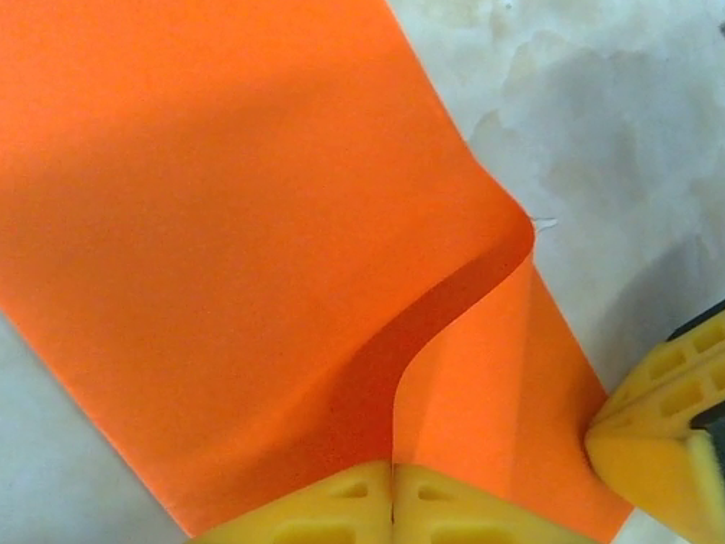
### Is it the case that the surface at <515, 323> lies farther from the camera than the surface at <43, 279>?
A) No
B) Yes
B) Yes

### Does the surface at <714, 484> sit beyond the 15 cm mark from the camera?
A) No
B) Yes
A) No

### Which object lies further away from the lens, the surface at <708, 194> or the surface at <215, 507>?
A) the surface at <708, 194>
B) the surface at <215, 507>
A) the surface at <708, 194>

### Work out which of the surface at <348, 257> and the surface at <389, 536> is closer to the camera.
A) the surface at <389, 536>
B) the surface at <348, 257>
A) the surface at <389, 536>

